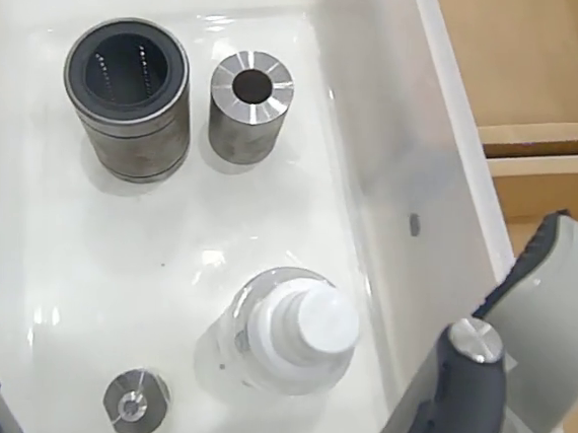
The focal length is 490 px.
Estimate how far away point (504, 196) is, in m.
0.218
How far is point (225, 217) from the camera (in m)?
0.256
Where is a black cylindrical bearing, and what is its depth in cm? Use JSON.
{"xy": [127, 70], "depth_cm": 22.8}
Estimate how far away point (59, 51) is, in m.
0.282
